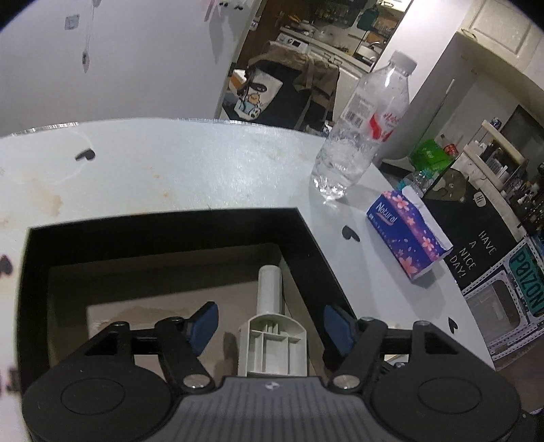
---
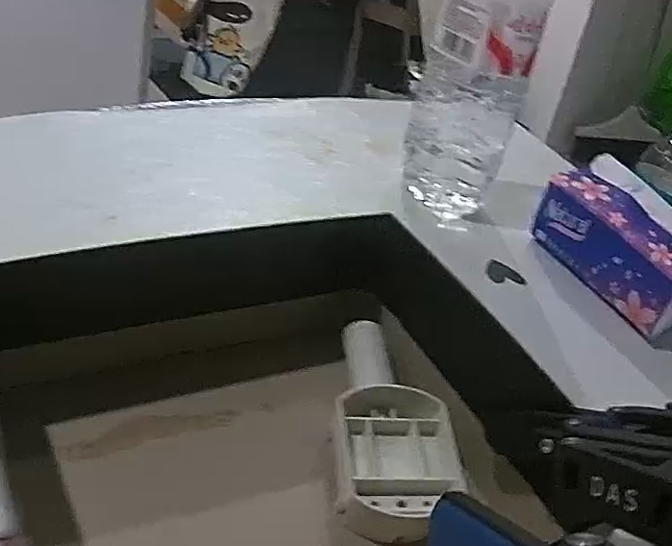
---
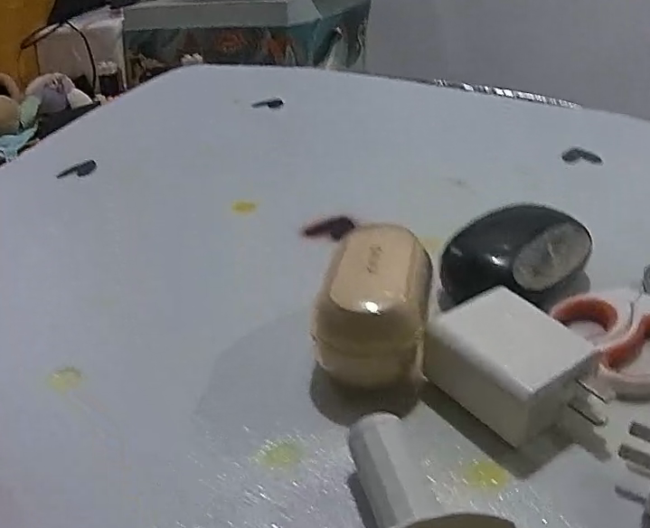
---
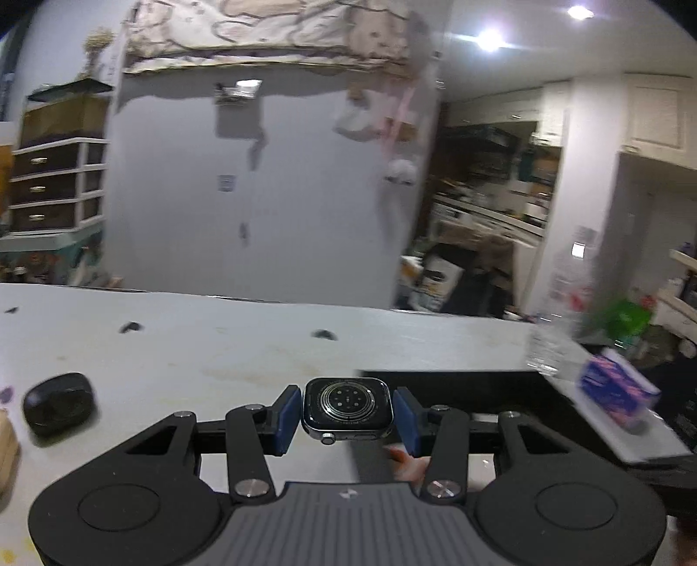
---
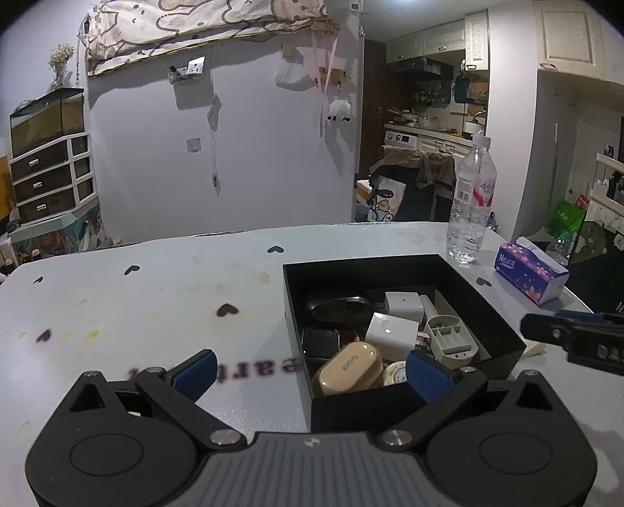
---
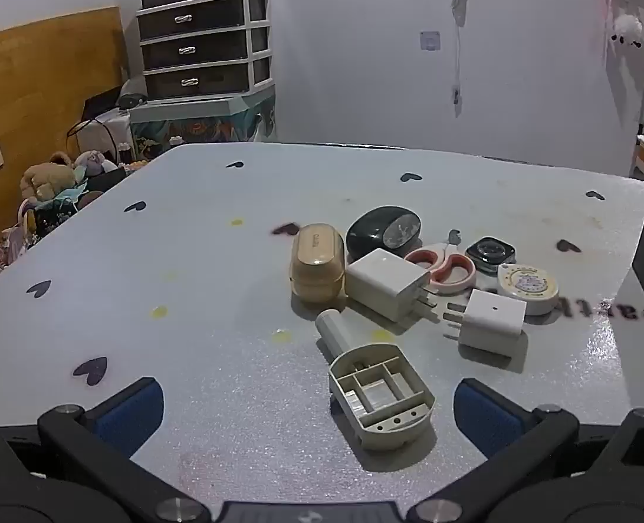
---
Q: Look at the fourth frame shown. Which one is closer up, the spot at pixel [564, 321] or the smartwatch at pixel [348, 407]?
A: The smartwatch at pixel [348, 407]
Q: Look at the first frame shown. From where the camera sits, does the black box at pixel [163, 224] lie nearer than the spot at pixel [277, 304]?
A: Yes
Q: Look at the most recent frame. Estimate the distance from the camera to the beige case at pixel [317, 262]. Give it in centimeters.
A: ~31.9 centimetres
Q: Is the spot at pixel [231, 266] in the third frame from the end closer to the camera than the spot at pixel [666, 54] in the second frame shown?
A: Yes
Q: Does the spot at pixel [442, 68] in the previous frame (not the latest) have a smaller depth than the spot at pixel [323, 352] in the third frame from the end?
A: No
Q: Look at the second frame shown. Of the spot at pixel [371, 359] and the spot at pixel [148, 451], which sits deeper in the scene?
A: The spot at pixel [371, 359]
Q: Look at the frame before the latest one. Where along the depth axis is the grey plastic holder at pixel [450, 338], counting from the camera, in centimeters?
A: ~28.2 centimetres
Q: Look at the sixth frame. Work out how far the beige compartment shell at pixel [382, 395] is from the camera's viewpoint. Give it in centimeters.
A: ~24.3 centimetres
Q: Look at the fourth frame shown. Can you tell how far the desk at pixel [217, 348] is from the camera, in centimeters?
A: ~34.5 centimetres
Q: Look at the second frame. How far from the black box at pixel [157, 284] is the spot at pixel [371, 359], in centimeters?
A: ~9.9 centimetres
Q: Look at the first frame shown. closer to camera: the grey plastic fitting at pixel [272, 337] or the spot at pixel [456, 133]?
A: The grey plastic fitting at pixel [272, 337]
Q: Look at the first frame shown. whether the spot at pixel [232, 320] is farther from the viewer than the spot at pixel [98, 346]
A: Yes
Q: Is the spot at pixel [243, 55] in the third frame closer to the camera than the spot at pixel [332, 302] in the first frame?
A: No
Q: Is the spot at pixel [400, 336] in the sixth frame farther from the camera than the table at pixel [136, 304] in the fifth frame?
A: No
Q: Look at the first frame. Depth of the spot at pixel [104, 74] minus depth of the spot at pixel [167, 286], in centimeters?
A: ~41.8 centimetres
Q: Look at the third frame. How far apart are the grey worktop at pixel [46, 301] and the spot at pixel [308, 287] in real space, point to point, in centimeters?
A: ~13.4 centimetres
